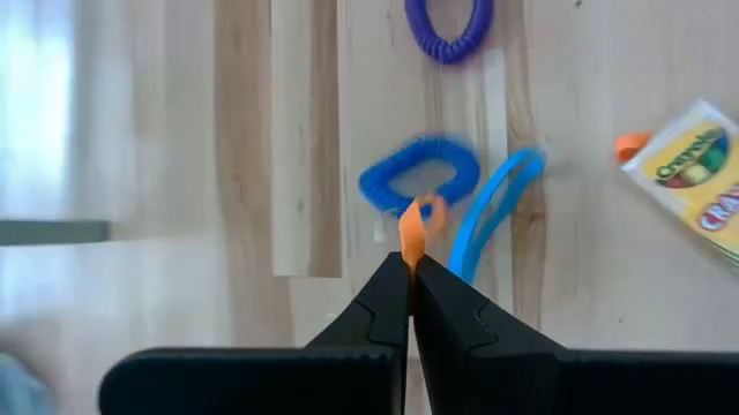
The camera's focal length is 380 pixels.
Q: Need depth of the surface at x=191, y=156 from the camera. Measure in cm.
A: Roughly 24.6cm.
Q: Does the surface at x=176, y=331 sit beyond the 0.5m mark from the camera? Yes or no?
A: No.
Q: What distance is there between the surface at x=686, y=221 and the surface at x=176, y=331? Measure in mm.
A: Roughly 282mm.
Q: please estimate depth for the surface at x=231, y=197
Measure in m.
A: Roughly 0.233m.
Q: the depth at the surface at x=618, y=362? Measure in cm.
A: Roughly 3.4cm.
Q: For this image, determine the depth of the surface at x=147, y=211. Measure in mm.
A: Roughly 258mm.
